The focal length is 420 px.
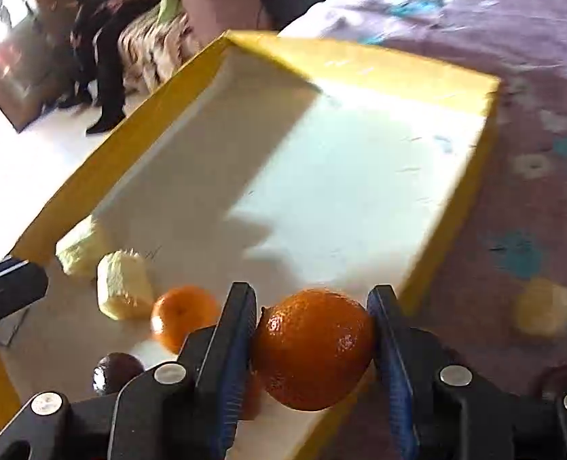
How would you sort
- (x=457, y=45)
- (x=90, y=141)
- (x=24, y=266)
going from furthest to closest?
(x=90, y=141)
(x=457, y=45)
(x=24, y=266)

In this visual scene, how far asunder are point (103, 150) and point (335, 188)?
16.6cm

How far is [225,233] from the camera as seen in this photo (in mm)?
246

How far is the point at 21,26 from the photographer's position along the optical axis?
2.20m

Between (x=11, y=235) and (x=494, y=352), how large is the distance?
214.9cm

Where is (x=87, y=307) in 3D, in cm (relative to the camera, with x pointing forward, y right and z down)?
(24.2, -12.4, 5.1)

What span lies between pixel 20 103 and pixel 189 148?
2905 mm

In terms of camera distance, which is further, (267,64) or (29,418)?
(267,64)

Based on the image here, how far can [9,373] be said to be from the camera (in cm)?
22.1

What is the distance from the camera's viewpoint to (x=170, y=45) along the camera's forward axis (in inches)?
56.57

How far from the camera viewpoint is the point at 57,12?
7.586 ft

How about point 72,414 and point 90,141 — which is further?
point 90,141

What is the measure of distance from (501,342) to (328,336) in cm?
11.1

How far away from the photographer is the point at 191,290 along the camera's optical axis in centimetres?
19.7

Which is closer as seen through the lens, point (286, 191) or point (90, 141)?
point (286, 191)

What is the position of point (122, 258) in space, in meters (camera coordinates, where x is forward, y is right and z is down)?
(0.221, -0.090, 0.017)

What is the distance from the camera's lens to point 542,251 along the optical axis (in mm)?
180

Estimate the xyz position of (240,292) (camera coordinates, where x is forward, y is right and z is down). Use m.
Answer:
(0.113, -0.012, 0.017)

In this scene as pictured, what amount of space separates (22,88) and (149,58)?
1.51 metres

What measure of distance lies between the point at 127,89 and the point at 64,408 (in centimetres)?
222.6

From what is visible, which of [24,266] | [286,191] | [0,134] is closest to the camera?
[24,266]

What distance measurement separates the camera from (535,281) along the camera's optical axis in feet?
0.53

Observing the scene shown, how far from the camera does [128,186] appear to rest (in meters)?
0.29
